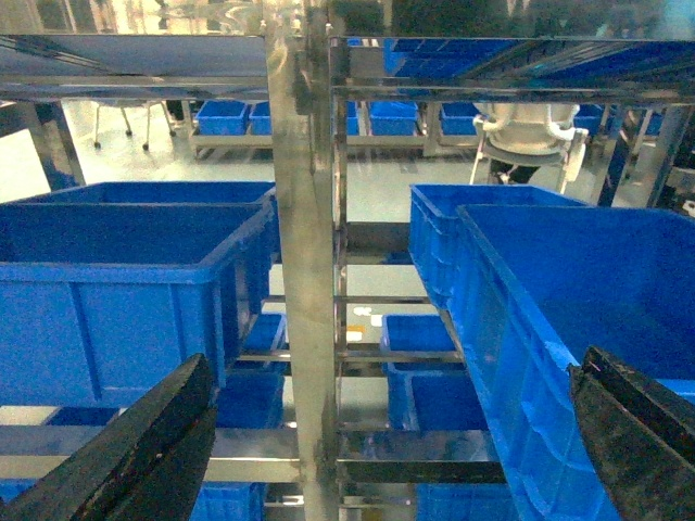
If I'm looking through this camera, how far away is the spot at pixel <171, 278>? 42.5 centimeters, roughly.
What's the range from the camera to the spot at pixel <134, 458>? 6.9 centimeters from the camera.
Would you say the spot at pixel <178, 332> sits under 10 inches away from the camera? No.
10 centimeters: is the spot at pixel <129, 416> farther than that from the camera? No.
